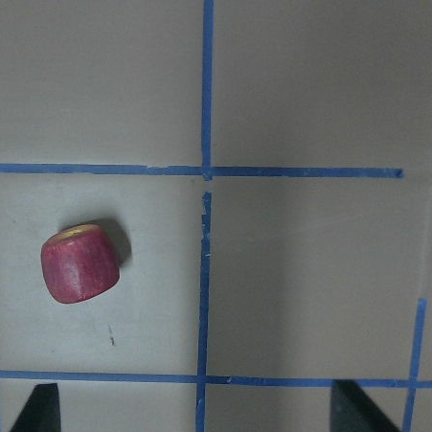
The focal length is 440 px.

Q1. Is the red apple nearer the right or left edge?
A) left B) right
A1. A

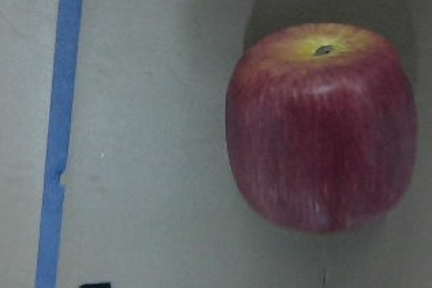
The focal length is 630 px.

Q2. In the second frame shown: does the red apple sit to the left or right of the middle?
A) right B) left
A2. A

